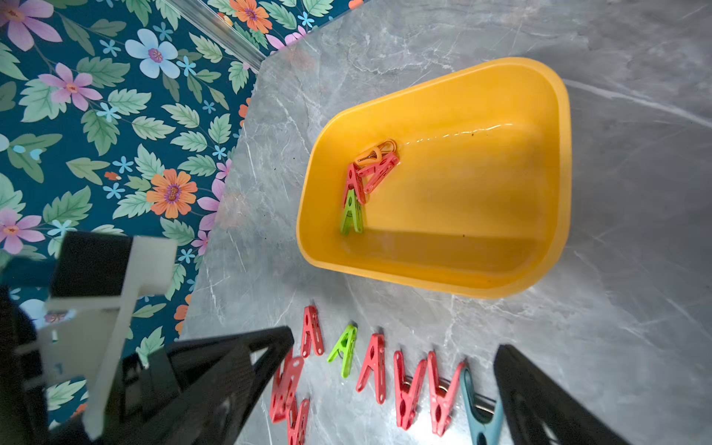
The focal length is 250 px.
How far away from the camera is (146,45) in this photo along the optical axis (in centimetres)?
51.9

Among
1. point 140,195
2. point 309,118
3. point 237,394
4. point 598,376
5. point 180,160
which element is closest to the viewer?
point 237,394

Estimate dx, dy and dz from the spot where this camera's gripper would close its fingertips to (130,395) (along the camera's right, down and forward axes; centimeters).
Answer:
(-12.7, 3.9, 3.8)

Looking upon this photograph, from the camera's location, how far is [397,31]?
36.4cm

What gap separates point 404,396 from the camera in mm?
223

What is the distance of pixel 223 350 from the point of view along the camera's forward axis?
0.159 meters

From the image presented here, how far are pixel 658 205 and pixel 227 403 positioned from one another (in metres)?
0.266

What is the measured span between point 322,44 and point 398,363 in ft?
1.706

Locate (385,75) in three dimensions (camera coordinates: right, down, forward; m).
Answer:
(0.027, -0.188, 0.354)

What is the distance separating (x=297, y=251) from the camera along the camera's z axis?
0.372m

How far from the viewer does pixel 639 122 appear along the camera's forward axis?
0.599ft

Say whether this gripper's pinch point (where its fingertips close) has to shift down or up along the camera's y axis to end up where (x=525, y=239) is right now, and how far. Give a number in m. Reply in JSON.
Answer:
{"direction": "up", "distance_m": 0.034}

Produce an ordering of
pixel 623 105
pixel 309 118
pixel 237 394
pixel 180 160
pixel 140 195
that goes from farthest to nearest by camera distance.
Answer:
pixel 180 160, pixel 140 195, pixel 309 118, pixel 623 105, pixel 237 394

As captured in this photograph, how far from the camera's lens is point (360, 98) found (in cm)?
37.4

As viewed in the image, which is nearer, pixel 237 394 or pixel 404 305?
pixel 237 394

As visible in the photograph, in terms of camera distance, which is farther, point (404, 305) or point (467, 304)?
point (404, 305)

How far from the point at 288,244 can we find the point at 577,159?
358mm

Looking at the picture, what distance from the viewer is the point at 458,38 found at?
0.296 metres

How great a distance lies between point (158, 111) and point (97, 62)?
0.353 feet

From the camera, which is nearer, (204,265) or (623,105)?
(623,105)

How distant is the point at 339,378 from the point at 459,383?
0.447ft

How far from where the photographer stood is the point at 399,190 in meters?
0.287

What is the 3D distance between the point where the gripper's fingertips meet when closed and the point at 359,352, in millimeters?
197

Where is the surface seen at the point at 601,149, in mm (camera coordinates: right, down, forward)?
(181, -49, 192)

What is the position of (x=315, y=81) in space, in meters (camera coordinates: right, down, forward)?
(-0.094, -0.236, 0.462)

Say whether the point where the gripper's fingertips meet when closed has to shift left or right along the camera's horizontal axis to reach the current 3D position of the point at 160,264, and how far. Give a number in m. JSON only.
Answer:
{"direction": "left", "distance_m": 0.107}

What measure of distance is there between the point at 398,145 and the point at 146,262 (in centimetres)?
25.3
